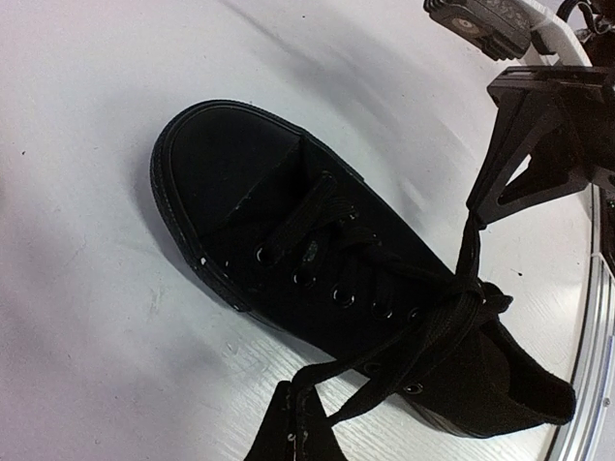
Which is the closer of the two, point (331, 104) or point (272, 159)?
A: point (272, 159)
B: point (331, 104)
A
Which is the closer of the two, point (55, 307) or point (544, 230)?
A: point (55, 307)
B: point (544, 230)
A
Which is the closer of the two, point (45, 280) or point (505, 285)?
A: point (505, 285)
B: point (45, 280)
B
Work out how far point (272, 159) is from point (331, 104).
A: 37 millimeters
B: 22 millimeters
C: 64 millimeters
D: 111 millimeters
D
